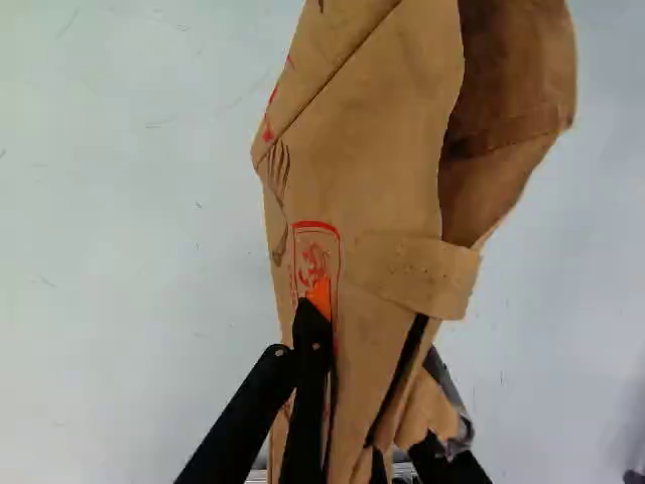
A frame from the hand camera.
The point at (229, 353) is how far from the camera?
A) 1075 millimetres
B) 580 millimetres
B
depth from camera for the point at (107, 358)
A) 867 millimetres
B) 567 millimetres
B
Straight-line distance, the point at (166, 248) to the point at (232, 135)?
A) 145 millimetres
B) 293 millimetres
B
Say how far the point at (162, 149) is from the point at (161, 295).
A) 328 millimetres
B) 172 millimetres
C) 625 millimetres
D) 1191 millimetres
A
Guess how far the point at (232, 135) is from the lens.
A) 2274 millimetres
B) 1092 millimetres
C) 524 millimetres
C
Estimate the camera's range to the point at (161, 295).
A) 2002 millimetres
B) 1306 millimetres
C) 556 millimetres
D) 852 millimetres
C
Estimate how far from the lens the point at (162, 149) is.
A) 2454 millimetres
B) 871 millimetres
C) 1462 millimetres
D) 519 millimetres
D
